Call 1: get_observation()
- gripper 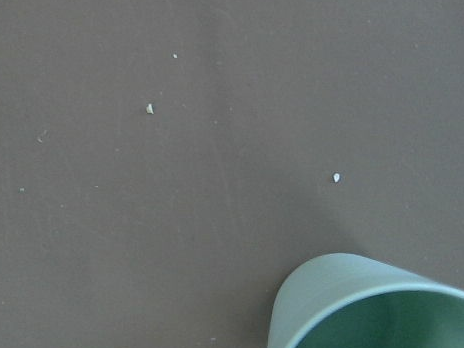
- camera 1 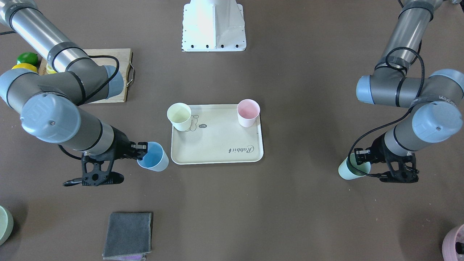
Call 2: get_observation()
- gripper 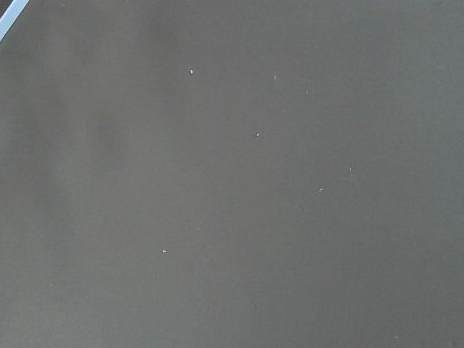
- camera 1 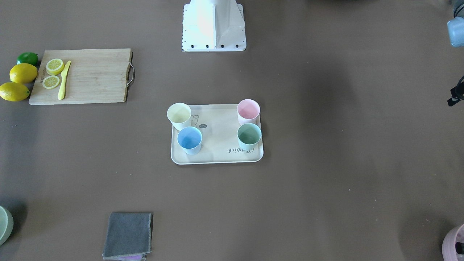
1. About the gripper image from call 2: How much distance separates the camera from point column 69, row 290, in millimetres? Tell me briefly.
Somewhere near 339 millimeters.
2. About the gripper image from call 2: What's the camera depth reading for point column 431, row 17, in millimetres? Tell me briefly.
I'd estimate 336 millimeters.
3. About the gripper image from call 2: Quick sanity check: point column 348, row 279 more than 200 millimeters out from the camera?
yes
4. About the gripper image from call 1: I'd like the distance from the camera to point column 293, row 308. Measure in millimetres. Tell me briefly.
Maybe 167 millimeters.
